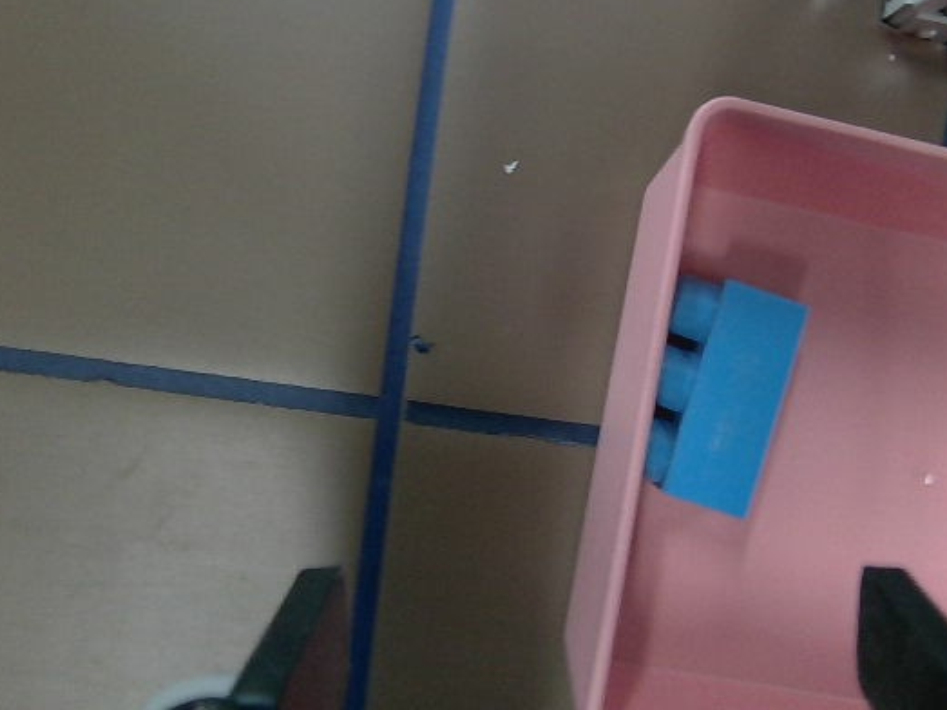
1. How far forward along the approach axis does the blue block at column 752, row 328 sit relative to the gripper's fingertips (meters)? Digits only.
0.194
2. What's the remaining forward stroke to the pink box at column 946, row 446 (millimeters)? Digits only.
231
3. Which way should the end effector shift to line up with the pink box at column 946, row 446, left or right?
right
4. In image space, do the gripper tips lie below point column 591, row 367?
yes
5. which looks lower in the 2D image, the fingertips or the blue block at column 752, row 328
the fingertips
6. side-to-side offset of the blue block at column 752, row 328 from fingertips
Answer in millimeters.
76 right
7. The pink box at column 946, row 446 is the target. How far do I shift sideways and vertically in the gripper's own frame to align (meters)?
0.178 right and 0.047 down
